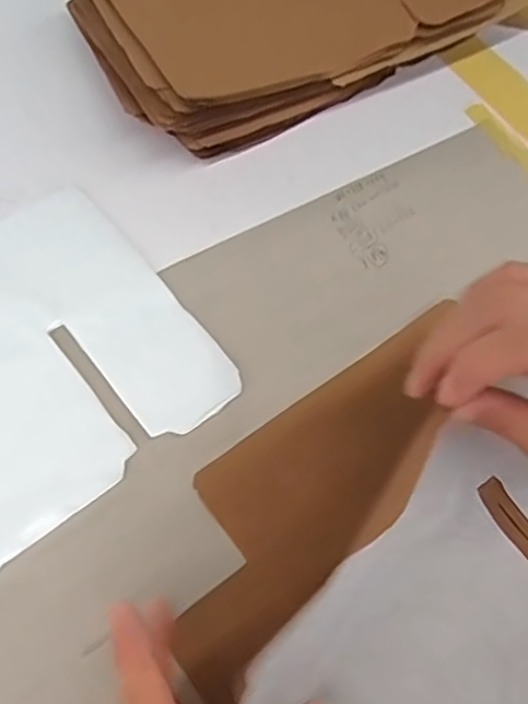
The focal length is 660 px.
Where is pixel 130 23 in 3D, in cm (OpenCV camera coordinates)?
(-8.5, -20.9, 44.1)

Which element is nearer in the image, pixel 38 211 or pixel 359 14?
pixel 38 211

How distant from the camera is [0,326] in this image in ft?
1.248

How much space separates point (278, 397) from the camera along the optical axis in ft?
1.166

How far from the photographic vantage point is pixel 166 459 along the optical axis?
34.6cm

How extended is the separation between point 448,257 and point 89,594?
0.936ft

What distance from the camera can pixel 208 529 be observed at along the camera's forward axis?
0.331 m

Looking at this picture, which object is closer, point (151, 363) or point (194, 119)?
point (151, 363)

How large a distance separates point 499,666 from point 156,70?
385 mm

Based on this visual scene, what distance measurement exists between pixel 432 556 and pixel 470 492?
0.039 m

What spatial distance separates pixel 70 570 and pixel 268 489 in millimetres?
104

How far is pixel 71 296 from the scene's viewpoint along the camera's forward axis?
39.2cm

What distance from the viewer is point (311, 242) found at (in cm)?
42.2

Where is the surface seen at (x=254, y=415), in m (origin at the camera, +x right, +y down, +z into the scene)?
(-0.005, 0.035, 0.354)

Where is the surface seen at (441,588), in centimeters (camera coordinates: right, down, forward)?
(8.5, 11.4, 31.0)

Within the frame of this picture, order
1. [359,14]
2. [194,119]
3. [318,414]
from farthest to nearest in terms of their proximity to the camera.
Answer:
[359,14] > [194,119] > [318,414]

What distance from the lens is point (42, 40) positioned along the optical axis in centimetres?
49.2

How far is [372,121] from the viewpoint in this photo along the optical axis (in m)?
0.488

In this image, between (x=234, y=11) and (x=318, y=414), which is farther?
(x=234, y=11)

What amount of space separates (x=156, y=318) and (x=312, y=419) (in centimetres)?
11.7

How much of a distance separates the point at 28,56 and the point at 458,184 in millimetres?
315

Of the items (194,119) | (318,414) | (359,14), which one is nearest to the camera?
(318,414)

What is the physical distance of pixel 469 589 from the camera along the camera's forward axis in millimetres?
312
